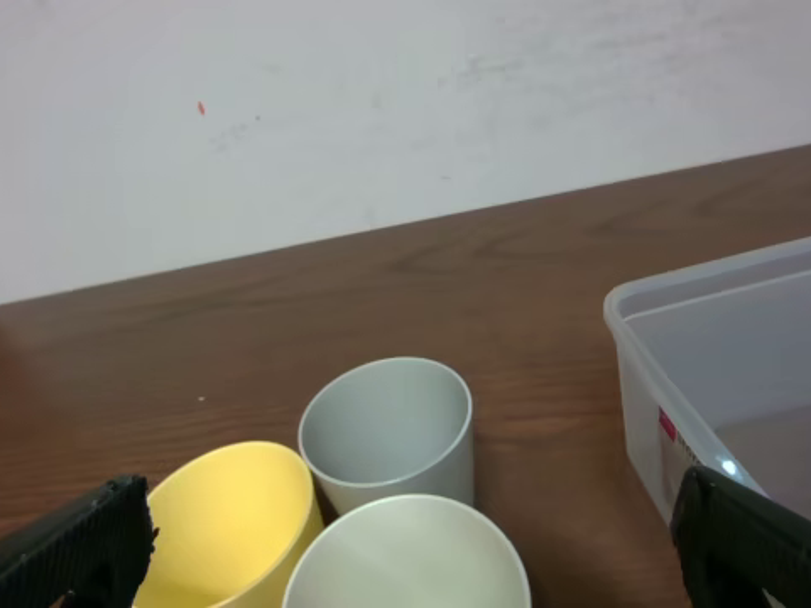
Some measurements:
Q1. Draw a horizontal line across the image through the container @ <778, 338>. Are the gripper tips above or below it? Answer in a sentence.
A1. In the image, the gripper tips are below the container @ <778, 338>.

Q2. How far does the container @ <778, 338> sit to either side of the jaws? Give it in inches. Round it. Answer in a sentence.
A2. The sideways correction needed to align the end effector with the container @ <778, 338> is 7in to the right.

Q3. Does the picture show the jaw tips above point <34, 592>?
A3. Yes.

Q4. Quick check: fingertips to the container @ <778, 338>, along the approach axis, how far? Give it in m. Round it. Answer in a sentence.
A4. Only counting the approach direction, the container @ <778, 338> is forward of the fingertip plane by 0.17m.

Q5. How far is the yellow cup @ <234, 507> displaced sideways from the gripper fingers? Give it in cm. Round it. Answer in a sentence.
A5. Compared with the fingertips, the yellow cup @ <234, 507> sits off to the side by 8cm to the left.

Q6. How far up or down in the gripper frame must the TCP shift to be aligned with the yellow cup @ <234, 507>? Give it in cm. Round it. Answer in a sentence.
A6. The TCP, moving up or down in the tool frame to center on the yellow cup @ <234, 507>, needs to go 12cm down.

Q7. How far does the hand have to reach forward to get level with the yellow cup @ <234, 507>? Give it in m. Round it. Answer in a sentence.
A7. The along-axis distance from the fingertips to the yellow cup @ <234, 507> works out to 0.11m.

